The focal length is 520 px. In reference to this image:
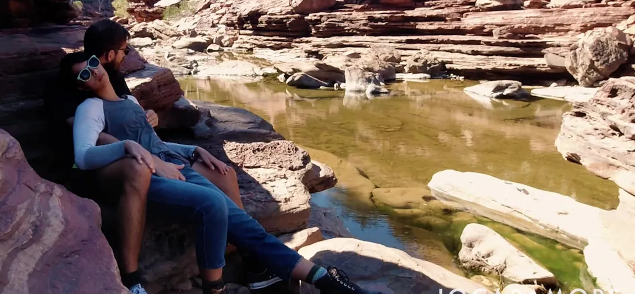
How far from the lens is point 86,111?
2.48 m

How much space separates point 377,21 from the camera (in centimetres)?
1849

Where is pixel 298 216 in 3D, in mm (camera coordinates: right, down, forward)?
(-123, 457, 3399)

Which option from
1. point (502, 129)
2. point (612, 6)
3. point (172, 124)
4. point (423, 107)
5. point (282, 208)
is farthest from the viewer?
point (612, 6)

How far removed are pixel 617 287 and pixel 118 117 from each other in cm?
339

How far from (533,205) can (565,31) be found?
10.6 m

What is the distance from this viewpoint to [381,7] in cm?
2003

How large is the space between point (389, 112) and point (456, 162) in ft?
10.5

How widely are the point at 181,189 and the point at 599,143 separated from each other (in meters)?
5.74

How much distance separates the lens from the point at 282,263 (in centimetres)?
241

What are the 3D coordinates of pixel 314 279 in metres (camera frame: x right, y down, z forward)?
(-0.01, 0.60, 2.35)

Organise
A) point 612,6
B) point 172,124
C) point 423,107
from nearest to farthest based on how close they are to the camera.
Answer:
point 172,124, point 423,107, point 612,6

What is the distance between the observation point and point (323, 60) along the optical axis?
1405 cm

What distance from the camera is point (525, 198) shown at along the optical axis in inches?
198

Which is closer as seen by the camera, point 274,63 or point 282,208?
point 282,208

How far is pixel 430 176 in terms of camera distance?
20.5 ft

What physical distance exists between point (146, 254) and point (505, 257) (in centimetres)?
257

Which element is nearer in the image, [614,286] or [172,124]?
[614,286]

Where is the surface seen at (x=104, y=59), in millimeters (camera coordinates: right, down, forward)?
(-1136, -465, 2741)

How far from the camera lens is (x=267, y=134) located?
486cm

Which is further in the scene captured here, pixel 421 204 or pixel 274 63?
pixel 274 63

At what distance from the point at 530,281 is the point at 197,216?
2501 millimetres

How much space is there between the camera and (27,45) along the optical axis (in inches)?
127
